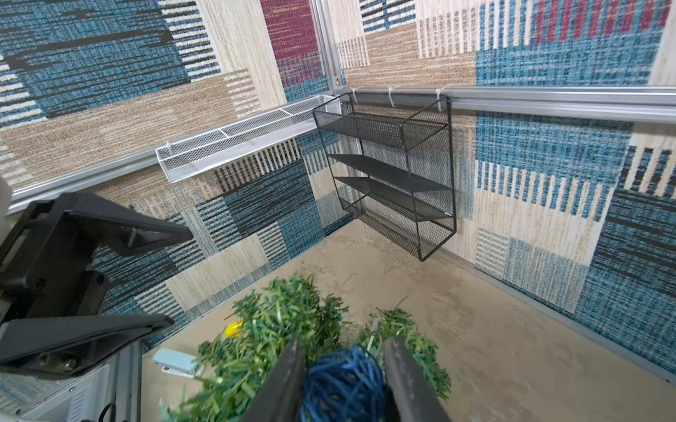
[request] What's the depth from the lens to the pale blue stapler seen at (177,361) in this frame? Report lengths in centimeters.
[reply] about 56.5 cm
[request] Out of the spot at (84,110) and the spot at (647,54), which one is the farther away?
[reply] the spot at (84,110)
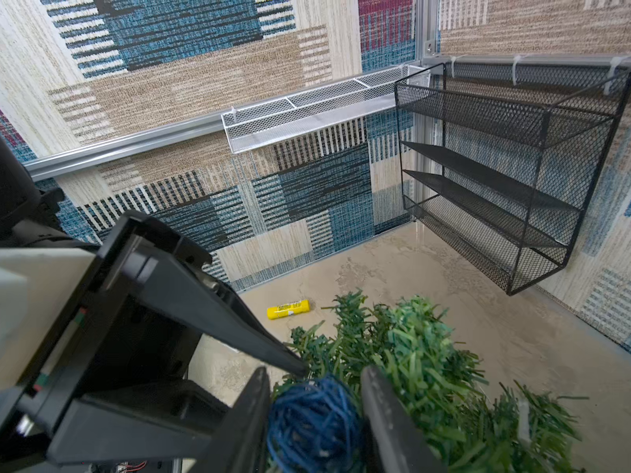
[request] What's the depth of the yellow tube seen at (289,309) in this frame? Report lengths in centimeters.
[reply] about 61.8 cm
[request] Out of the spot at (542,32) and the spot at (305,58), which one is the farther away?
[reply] the spot at (305,58)
